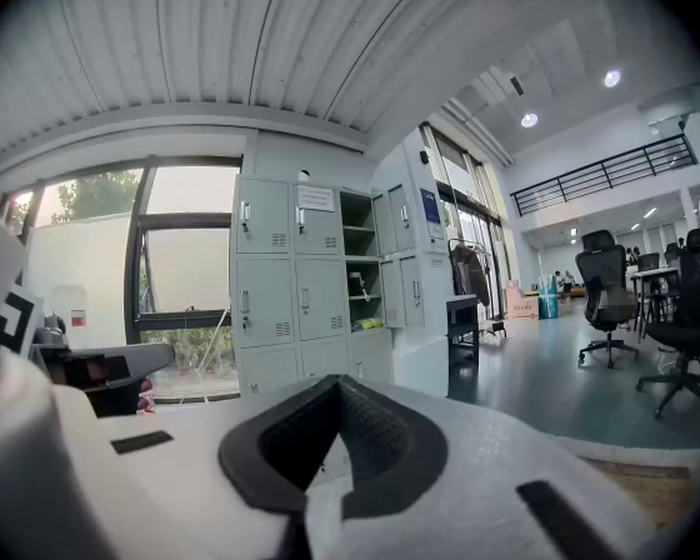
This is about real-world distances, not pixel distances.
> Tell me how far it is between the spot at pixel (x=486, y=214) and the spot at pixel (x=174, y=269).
5.64 m
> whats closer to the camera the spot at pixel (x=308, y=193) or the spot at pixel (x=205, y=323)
the spot at pixel (x=308, y=193)
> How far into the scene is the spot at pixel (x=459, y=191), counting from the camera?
3.31 m
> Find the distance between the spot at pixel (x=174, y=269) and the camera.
1.26 m
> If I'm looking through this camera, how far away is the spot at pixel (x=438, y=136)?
3.46 m
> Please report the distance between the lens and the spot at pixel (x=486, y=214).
3.86 m
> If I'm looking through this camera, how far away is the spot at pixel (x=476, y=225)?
3.56 m
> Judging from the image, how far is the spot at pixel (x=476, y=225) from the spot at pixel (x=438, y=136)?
2.15 m
